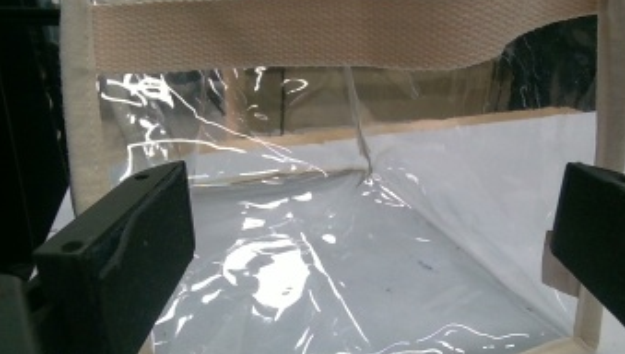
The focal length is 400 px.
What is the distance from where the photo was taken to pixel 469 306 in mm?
226

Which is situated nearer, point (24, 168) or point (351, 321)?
point (351, 321)

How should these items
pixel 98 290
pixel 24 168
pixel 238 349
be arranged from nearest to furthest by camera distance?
pixel 98 290
pixel 238 349
pixel 24 168

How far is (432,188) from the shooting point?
0.371m

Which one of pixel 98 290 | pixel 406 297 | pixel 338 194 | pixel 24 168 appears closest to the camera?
pixel 98 290

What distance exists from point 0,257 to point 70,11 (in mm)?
1402

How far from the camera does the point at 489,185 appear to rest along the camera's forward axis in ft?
1.241

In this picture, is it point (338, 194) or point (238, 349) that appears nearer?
point (238, 349)

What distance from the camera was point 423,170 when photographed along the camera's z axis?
0.410 metres

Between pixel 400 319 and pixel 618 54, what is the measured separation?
0.158m

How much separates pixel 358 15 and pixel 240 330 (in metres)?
0.167

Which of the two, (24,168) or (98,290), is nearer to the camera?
(98,290)

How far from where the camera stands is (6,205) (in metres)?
1.155

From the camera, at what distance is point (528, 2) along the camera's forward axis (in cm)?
12.1

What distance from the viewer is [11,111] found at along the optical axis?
106.0cm

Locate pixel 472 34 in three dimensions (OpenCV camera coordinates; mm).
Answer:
(50, -44, 121)

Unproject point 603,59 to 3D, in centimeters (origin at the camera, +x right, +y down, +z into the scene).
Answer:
(10.2, -4.1, 13.4)

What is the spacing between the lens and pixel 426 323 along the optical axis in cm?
21.4

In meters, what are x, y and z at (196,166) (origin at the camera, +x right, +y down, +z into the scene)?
(-0.117, -0.010, 0.412)

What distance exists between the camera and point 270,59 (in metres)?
0.137

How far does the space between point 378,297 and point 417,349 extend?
40 mm

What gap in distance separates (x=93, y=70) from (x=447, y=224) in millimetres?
262

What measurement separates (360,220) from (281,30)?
20.5cm
